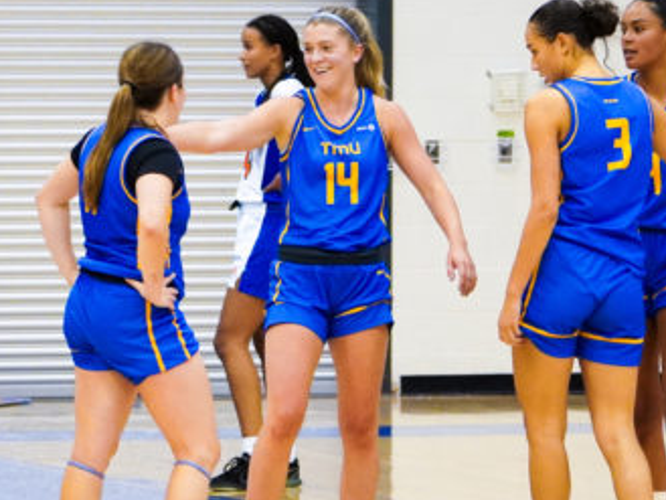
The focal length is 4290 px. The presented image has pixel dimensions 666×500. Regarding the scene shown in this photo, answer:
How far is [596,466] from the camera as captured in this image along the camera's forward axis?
19701 mm

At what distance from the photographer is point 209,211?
2681 cm

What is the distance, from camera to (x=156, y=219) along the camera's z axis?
11324 mm

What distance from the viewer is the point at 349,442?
1284 centimetres

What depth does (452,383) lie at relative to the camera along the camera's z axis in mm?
26833

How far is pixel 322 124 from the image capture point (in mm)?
12567

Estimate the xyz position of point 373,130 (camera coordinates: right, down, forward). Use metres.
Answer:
(0.12, -0.35, 12.56)

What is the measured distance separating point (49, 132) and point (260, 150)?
9323 millimetres

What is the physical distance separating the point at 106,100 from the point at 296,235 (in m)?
14.3

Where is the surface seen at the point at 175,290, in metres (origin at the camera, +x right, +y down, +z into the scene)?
(-0.43, 0.11, 11.66)

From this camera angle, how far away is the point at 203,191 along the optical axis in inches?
1053

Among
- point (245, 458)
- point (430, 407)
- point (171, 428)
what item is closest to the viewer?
point (171, 428)

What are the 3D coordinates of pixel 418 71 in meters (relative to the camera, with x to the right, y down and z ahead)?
(0.53, -1.11, 26.67)

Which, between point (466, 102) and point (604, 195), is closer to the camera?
point (604, 195)

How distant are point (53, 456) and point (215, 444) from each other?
28.1 feet

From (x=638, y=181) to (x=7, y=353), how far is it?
14.2m

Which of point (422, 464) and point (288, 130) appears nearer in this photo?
point (288, 130)

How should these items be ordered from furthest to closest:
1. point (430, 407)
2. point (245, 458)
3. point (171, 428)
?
point (430, 407) → point (245, 458) → point (171, 428)

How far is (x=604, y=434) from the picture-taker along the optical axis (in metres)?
12.3

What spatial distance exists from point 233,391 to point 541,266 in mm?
5339

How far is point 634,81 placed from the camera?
1339cm

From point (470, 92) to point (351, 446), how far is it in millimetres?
14059

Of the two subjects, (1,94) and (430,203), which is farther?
(1,94)
